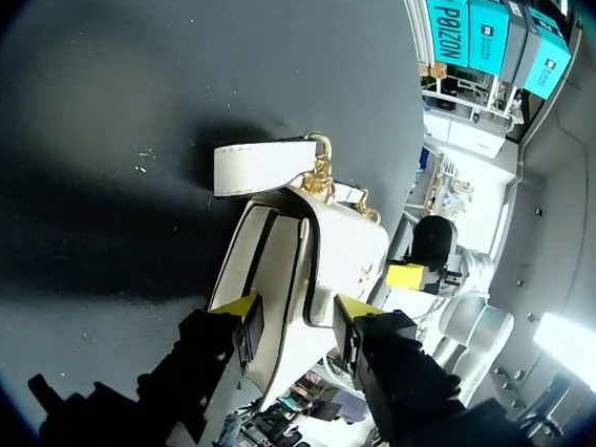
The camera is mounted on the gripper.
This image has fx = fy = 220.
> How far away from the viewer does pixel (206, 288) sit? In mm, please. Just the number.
121
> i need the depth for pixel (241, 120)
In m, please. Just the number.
0.100
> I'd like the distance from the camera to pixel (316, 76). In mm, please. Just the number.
129
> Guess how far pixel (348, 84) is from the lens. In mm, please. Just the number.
163
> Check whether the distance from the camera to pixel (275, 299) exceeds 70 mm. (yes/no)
Yes
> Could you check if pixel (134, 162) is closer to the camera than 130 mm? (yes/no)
Yes
